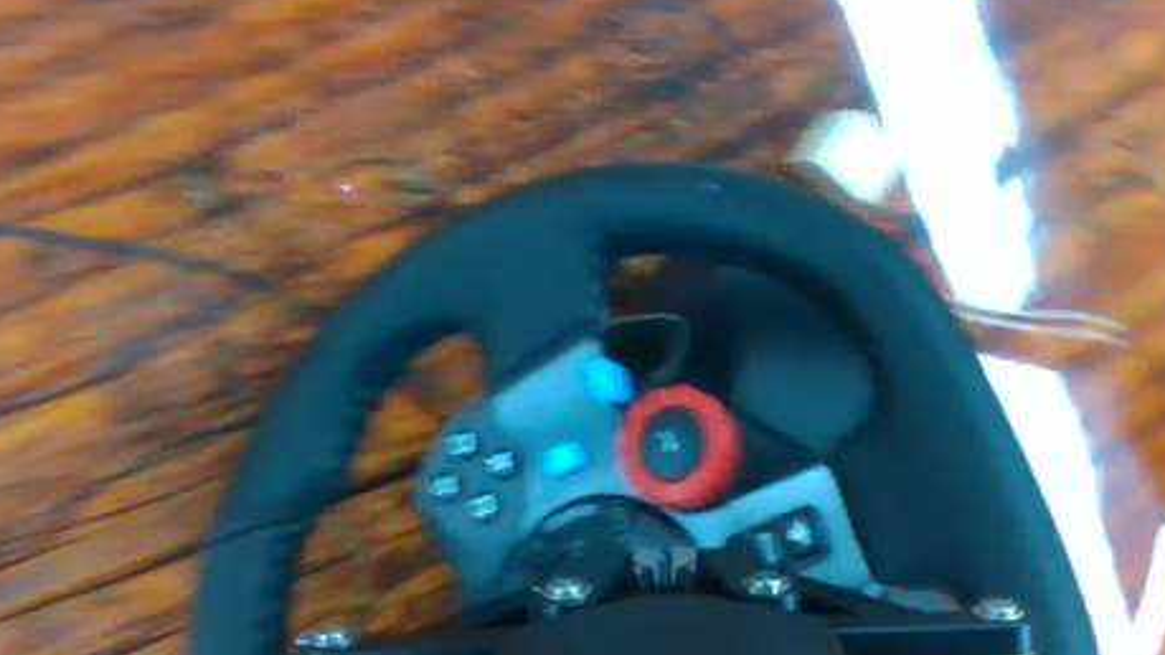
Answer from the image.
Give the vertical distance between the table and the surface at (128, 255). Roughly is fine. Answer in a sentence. Its height is 0 mm.
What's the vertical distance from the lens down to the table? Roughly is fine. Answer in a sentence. The camera is at 516 mm.
